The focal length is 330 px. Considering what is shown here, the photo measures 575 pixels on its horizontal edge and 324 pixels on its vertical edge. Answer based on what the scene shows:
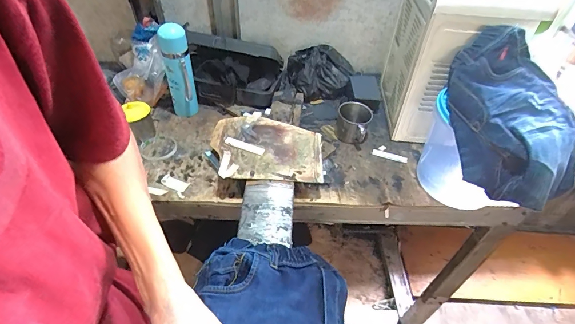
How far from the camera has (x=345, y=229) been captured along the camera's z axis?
1.552 m

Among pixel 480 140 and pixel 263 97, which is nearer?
pixel 480 140

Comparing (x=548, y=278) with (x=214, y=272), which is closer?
(x=214, y=272)

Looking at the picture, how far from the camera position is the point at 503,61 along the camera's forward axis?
619 millimetres

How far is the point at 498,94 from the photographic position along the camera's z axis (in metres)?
0.565

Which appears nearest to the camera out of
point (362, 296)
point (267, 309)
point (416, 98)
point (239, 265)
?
point (267, 309)

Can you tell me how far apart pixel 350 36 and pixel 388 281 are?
1045mm

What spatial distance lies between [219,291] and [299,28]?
31.32 inches

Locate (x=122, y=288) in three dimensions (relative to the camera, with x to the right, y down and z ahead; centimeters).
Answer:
(-21.5, 16.5, 43.2)

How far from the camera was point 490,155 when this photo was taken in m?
0.534

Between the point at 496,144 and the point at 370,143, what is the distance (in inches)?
14.40

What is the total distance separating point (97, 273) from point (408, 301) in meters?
1.327

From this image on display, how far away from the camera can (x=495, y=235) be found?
818 millimetres

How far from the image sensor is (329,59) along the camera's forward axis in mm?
927

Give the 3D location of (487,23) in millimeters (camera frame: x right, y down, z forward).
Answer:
(379, -263, 629)

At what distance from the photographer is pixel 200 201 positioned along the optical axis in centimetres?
70.0

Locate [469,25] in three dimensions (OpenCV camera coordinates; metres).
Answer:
(0.347, -0.260, 0.632)

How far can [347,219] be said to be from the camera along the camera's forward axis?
2.501 ft

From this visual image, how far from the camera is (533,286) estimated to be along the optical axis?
4.894 feet

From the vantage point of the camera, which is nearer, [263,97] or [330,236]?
[263,97]

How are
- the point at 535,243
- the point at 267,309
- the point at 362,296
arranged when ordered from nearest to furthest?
1. the point at 267,309
2. the point at 362,296
3. the point at 535,243

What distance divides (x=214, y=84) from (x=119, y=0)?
16.02 inches

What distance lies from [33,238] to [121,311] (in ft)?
0.705
